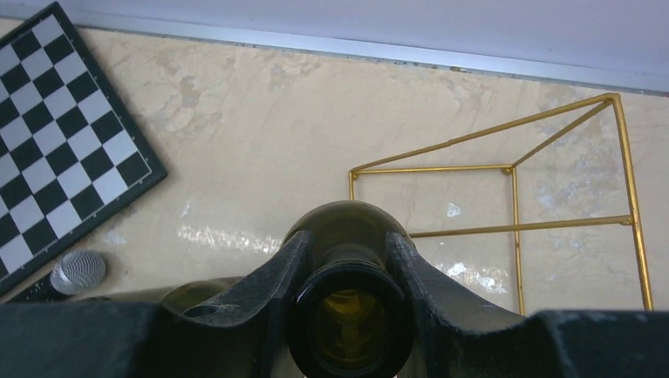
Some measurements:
Okay, point x=634, y=189 versus point x=96, y=52: which one's closer to the camera? Reply in plain English.
Point x=634, y=189, by the look of it.
What is the distance between point x=58, y=143 and point x=96, y=52, measured point to point? Reply in plain English.
approx 14.3 cm
Less than 90 cm between the lens and point x=58, y=143?
yep
What's the range from the camera to point x=302, y=277? Reply in plain English.
About 11.2 cm.
between point x=605, y=24 and point x=422, y=270 which is further from camera
Reply in plain English.
My answer is point x=605, y=24.
